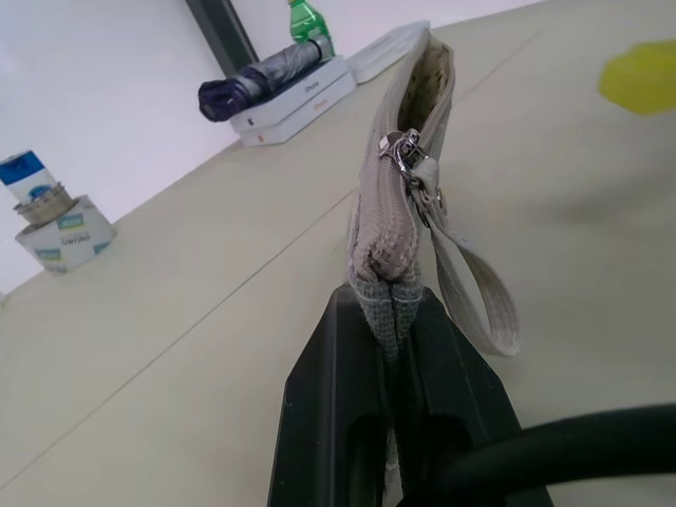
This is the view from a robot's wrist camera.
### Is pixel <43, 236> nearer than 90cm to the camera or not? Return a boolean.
true

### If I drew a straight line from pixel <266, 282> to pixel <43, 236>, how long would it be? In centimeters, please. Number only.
35.2

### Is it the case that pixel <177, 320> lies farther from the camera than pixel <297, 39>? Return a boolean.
false

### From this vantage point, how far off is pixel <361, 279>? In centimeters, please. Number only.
7.1

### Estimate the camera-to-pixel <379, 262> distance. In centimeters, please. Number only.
7.0

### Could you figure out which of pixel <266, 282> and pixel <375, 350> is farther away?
pixel <266, 282>

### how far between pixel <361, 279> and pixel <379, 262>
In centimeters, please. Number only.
0.4

